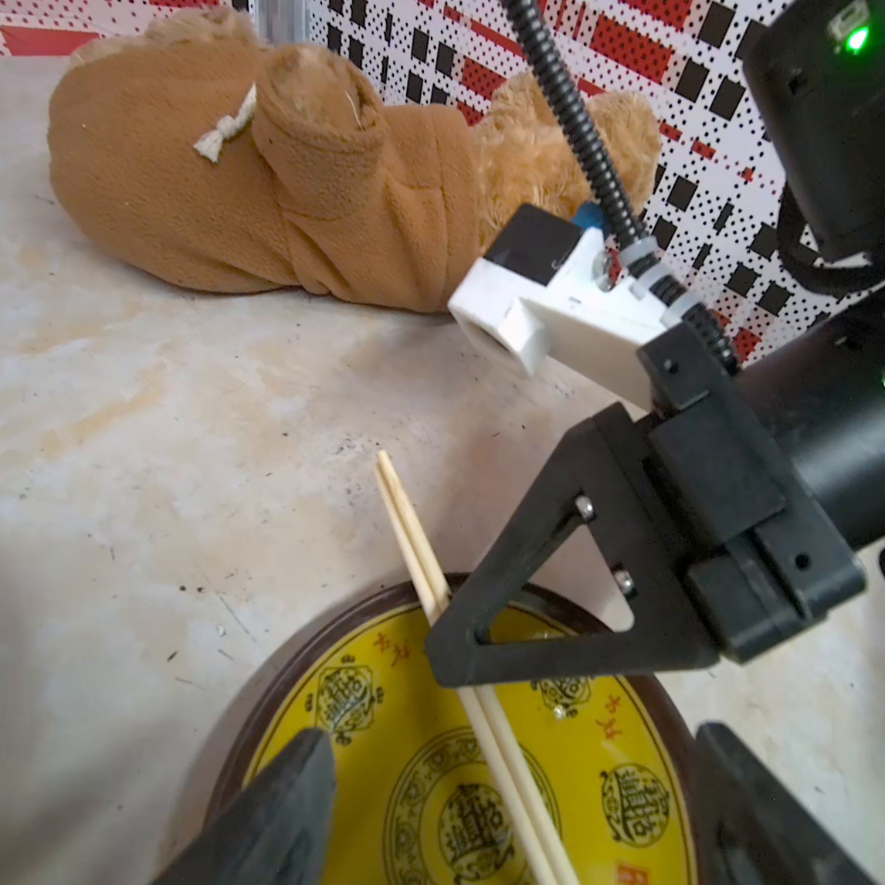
Operator: How far do I shift left or right to line up with the yellow plate @ <427, 863> (millimeters)?
Robot: left: 24
Operator: find the forward offset of the yellow plate @ <427, 863> from the fingertips along the gripper's axis
In millimeters, please. Digits only.
Robot: 22
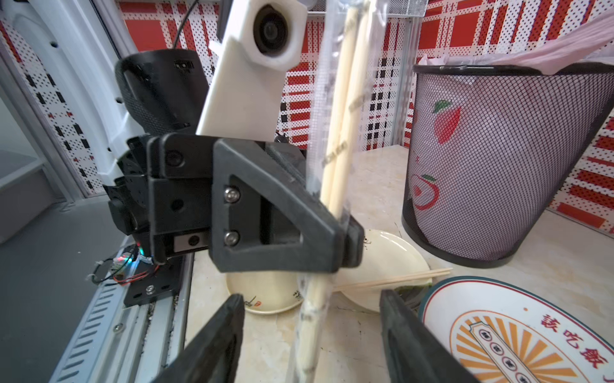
Operator: How far do I shift left or right to line up with the pale plate @ <515, 339> (millimeters)?
Robot: right: 240
Operator: find the forward offset of the pale plate @ <515, 339> from the fingertips along the gripper's axis
In millimeters, please. Digits only.
Robot: 90
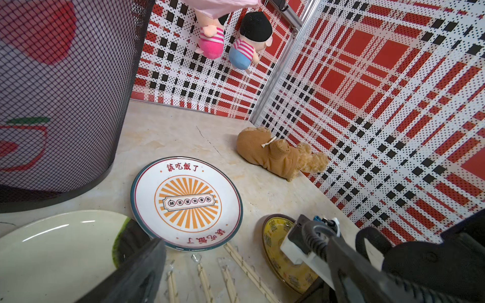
Operator: How far do I shift left or right to line up with the yellow plate @ <298, 276> (millimeters)?
Robot: right: 98
Operator: find the forward offset of the yellow plate @ <298, 276> from the fingertips along the gripper's axis
In millimeters, please. Digits only.
Robot: 117
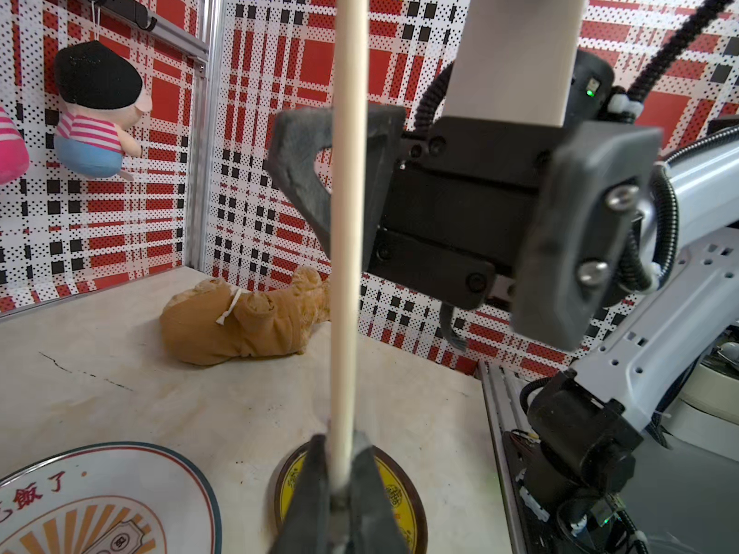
Operator: How far do I shift left or right to line up with the yellow plate @ <407, 506> (millimeters)?
Robot: right: 73
Operator: find the forward offset of the yellow plate @ <407, 506> from the fingertips along the gripper's axis
In millimeters, please. Digits only.
Robot: 125
